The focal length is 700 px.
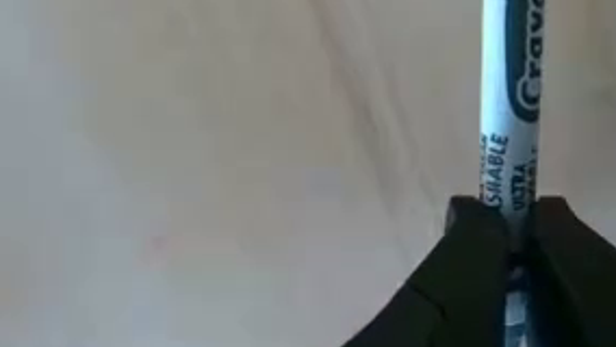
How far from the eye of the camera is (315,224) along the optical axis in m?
0.126

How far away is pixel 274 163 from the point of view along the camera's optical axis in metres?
0.123

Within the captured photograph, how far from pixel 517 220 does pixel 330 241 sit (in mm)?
41

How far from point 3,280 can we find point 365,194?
6.6cm

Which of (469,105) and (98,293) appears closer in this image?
(469,105)

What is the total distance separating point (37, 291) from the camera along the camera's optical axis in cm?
13.7

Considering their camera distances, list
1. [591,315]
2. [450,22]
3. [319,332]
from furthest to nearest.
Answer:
[319,332] > [450,22] > [591,315]

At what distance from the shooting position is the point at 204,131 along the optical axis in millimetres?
123

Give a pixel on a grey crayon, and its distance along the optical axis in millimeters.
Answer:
[515, 42], 89 millimeters

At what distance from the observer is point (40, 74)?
0.124 metres

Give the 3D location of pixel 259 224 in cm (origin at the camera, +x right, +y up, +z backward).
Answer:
(-0.8, -0.9, -12.7)

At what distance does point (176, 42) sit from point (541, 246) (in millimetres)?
68

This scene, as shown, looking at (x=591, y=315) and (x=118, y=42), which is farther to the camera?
(x=118, y=42)

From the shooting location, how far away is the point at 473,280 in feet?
0.245

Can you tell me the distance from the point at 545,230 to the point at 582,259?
10 mm

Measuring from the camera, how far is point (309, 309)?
0.431ft

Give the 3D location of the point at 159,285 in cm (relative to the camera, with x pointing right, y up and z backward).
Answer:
(-2.5, -1.9, -13.4)

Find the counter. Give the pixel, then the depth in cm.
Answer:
(79,42), 12.1 cm

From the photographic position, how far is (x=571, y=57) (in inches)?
4.32
